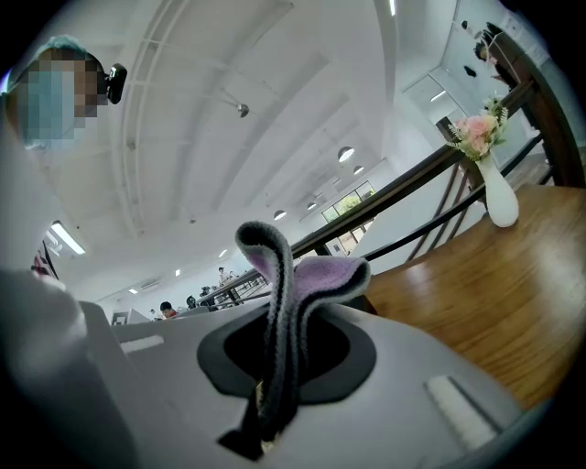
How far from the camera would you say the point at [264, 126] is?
The point at [264, 126] has a depth from the camera of 2.935 metres.
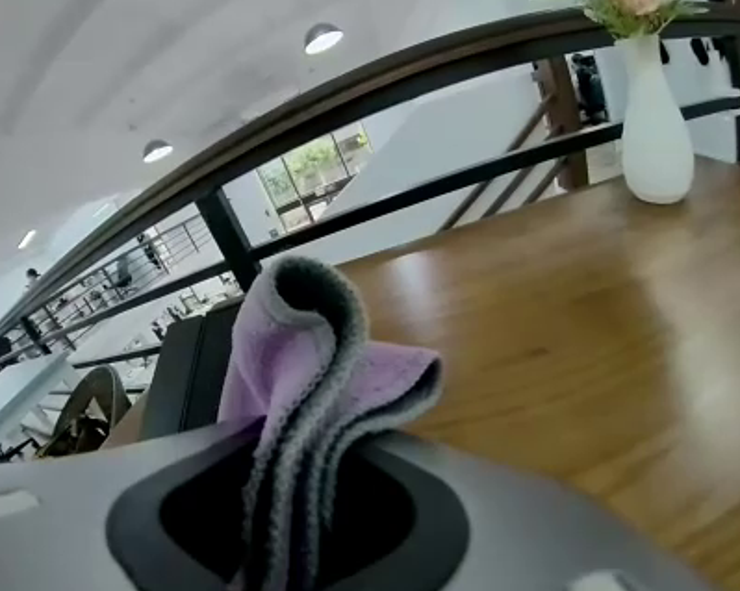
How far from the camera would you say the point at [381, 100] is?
The point at [381, 100] has a depth from the camera of 0.434 metres.
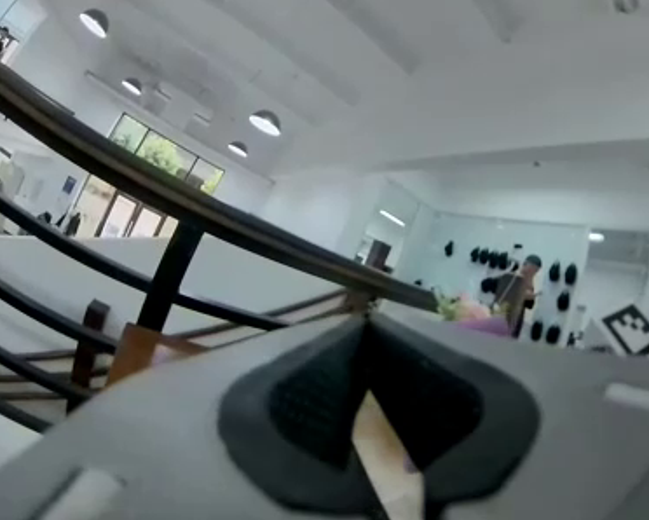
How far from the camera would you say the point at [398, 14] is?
The point at [398, 14] has a depth from the camera of 2.224 metres.
